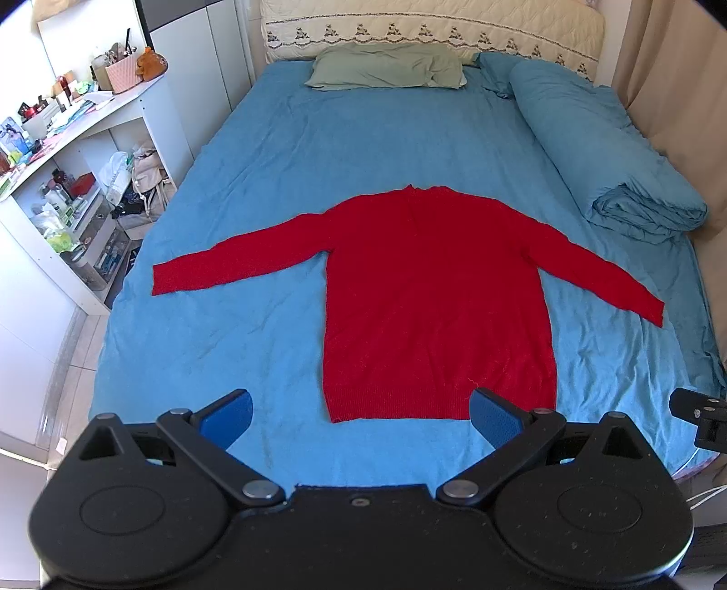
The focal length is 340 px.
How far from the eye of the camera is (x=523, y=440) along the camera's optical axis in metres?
0.076

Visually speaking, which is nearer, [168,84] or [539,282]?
[539,282]

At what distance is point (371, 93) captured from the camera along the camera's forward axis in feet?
3.738

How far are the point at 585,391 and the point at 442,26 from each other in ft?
5.468

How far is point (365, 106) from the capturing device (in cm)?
107.3

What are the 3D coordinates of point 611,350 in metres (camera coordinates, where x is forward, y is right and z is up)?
(0.563, 0.516, -0.092)

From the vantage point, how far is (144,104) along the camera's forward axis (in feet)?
2.484

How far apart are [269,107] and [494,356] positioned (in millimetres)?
1155

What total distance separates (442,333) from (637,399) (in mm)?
450

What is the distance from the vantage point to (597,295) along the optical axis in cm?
63.2

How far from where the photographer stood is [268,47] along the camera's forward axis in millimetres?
1334

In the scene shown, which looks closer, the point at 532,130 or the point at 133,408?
the point at 133,408

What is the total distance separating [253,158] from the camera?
0.903 m

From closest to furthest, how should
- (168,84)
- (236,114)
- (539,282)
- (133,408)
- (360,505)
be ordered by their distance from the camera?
(360,505), (133,408), (539,282), (168,84), (236,114)

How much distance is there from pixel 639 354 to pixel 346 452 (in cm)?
64.4

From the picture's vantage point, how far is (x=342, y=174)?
84.8cm

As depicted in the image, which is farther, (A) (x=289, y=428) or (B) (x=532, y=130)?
(B) (x=532, y=130)

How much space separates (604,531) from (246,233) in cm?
78.5

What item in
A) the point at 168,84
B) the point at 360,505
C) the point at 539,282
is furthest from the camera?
the point at 168,84

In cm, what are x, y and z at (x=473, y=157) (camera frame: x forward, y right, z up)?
(89.1, 32.0, 44.0)

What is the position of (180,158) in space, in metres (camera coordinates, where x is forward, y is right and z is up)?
(1.026, -0.682, 0.548)

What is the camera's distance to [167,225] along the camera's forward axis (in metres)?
0.742

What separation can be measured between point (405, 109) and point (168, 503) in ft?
4.162
